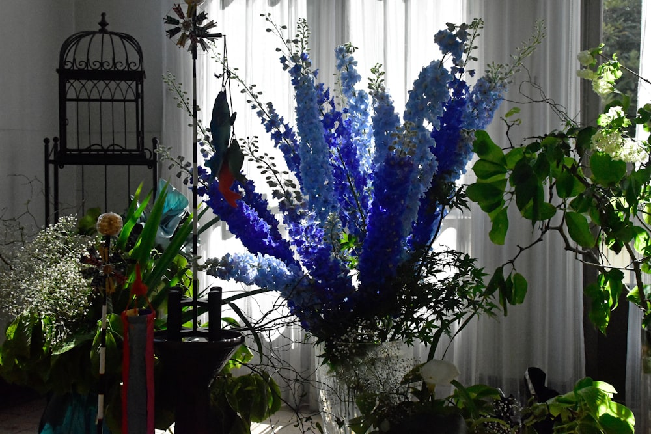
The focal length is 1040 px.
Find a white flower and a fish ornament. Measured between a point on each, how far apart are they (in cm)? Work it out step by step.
White flower: pixel (438, 373), depth ≈ 284.4 cm
Fish ornament: pixel (225, 151), depth ≈ 293.8 cm
Offset in the image plane ≈ 84.7 cm
Depth offset = 293.8 − 284.4 = 9.4 cm
Total distance = √(offset in the image plane² + depth offset²) = √(84.7² + 9.4²) = 85.2 cm
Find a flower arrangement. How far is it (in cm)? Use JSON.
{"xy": [357, 192], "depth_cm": 307.3}
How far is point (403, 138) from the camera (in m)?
2.806
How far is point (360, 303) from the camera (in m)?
2.974
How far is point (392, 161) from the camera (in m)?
2.786
